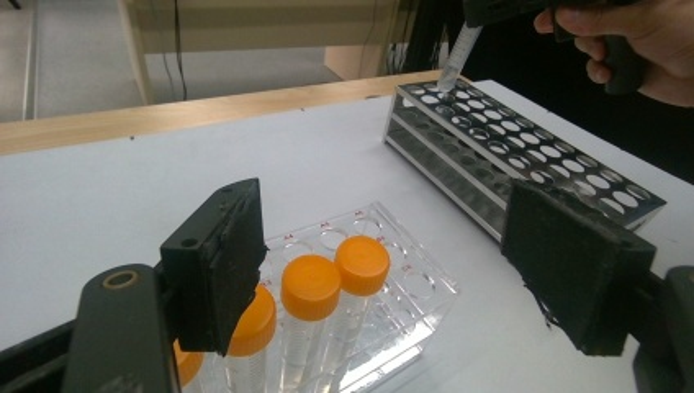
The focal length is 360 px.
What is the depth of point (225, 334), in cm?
7.1
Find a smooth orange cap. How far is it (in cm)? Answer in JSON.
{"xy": [251, 338], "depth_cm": 10.5}
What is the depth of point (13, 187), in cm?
29.0
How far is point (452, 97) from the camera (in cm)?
37.9
